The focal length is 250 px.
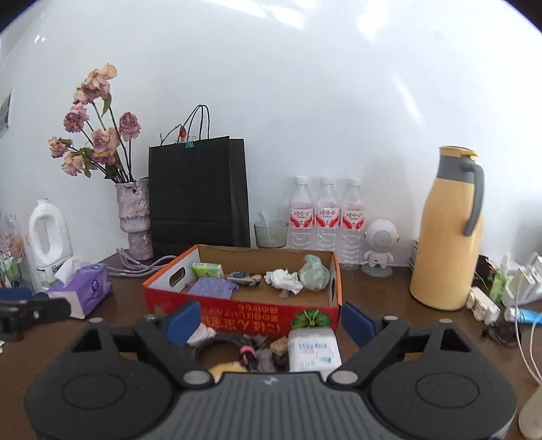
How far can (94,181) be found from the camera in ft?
2.557

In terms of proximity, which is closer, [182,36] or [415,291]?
[415,291]

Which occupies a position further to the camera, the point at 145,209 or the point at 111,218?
the point at 111,218

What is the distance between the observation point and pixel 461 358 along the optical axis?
0.173 ft

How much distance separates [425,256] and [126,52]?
1.104m

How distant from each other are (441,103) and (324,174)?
0.394 meters

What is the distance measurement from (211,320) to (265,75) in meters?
0.596

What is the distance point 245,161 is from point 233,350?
46.0 cm

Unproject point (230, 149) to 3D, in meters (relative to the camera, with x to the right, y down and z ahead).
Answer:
(-0.094, -0.212, 0.531)

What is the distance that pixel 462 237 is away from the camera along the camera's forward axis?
0.360 m

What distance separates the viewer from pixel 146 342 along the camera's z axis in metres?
0.069

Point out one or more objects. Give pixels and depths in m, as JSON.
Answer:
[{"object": "white packet", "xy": [313, 349], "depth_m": 0.294}, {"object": "small tan block", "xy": [278, 346], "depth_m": 0.342}]

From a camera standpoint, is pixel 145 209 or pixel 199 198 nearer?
pixel 199 198

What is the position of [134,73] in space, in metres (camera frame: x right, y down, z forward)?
(-0.470, -0.581, 0.615)

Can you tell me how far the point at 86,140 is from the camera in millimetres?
696

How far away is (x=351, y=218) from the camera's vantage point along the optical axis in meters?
0.572

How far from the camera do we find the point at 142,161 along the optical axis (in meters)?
0.708

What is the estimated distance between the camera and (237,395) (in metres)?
0.050
